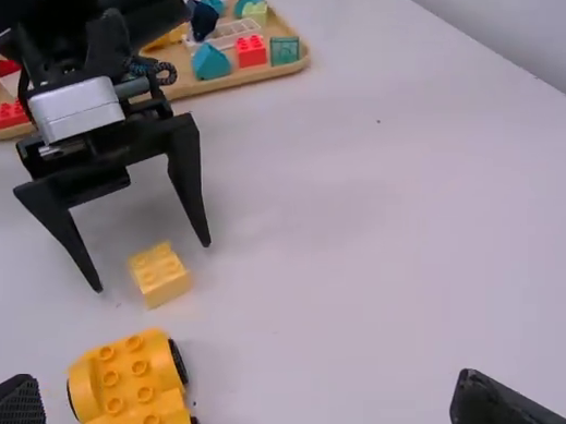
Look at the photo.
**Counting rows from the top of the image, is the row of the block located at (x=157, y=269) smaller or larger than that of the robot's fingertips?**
Smaller

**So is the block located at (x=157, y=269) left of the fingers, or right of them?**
Left

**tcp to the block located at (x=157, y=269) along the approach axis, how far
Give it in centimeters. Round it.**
18 centimeters

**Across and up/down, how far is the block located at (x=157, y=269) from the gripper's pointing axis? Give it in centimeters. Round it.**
Left by 6 centimeters, then down by 7 centimeters

